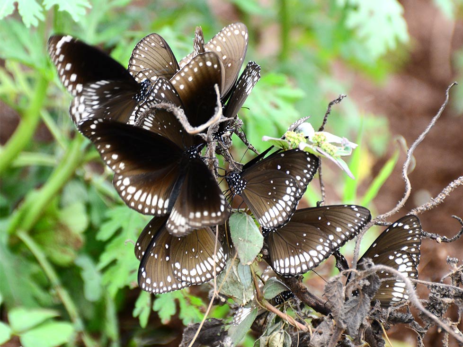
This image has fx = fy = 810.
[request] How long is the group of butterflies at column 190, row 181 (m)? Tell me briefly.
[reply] Approximately 0.172 m.
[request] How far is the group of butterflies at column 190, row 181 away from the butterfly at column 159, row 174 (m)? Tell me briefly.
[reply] That's roughly 0.013 m.
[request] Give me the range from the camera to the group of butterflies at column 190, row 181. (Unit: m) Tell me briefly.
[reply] The camera is 0.308 m from the group of butterflies at column 190, row 181.
